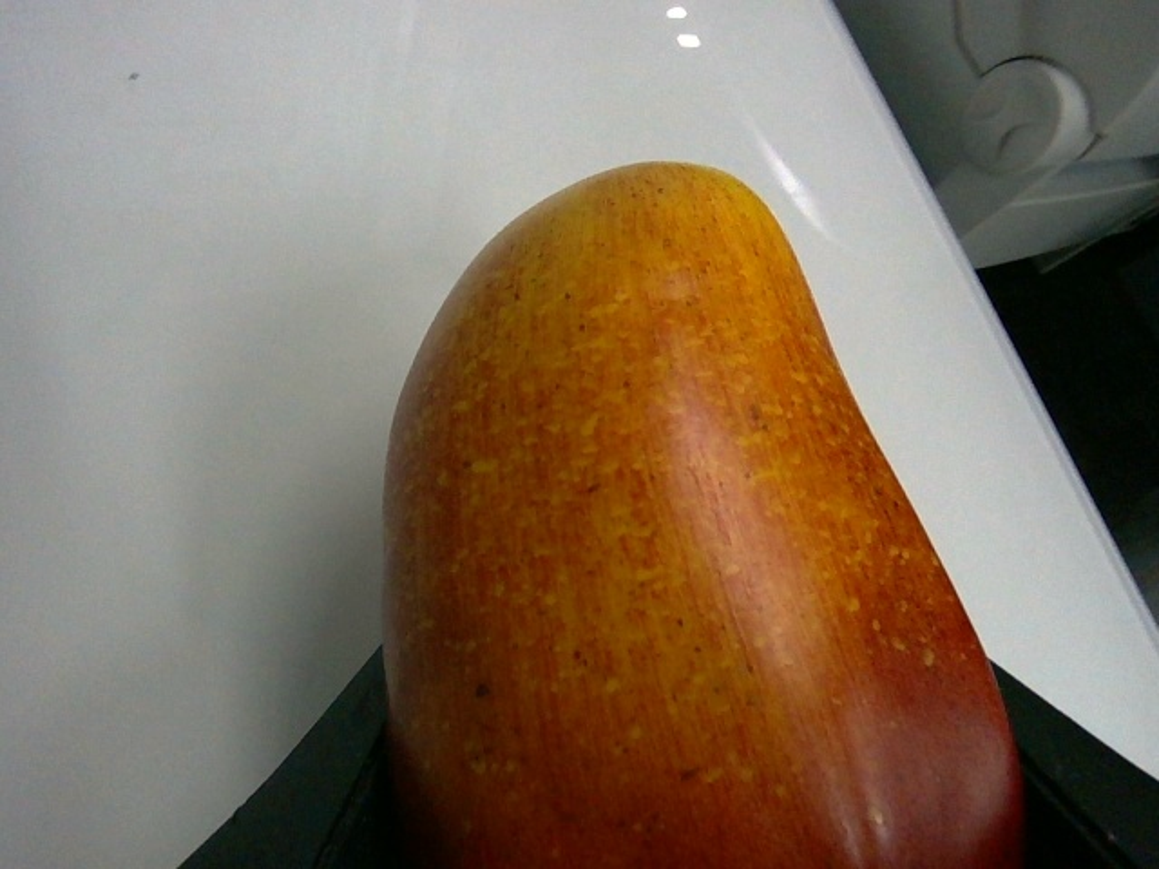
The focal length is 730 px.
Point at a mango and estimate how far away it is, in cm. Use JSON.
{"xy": [670, 542], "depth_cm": 5.9}
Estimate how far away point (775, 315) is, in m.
0.071
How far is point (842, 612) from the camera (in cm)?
6.0
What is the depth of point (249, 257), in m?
0.129
